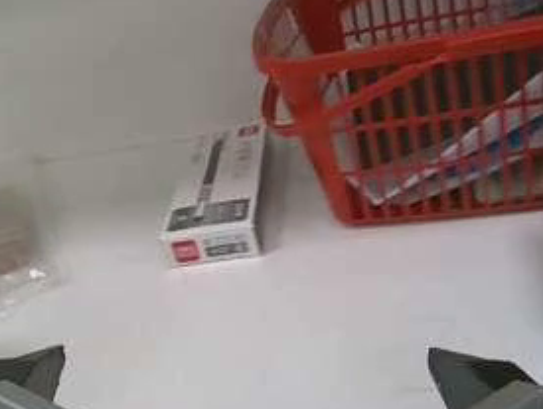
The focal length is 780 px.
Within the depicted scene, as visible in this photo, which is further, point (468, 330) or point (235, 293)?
point (235, 293)

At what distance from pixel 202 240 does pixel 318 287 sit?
7.9 centimetres

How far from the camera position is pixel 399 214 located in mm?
454

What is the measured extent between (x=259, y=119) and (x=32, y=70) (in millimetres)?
190

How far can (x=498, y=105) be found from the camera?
40.1 centimetres

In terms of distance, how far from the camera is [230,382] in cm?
37.2

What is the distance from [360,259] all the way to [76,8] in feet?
1.010

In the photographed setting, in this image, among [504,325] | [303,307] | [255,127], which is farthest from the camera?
[255,127]

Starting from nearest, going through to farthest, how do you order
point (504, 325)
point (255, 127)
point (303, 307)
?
point (504, 325) → point (303, 307) → point (255, 127)

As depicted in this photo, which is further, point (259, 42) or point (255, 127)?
point (255, 127)

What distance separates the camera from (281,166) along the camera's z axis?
0.552m

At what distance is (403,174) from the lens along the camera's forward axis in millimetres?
434

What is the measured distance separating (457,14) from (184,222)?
239 mm

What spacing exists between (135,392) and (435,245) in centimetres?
17.9

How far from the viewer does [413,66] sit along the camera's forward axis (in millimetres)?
377

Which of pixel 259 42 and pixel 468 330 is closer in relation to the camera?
pixel 468 330

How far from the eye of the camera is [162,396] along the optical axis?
14.67 inches

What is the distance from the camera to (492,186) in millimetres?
437

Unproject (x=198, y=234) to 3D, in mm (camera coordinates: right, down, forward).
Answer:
(-44, 17, 457)

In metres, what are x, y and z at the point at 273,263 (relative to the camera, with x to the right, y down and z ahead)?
(0.001, 0.034, 0.451)

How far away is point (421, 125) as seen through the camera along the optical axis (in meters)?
0.414

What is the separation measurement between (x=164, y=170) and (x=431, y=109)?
0.249 metres

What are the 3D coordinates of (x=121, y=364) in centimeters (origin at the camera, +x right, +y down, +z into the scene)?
(-7.8, 8.3, 40.0)
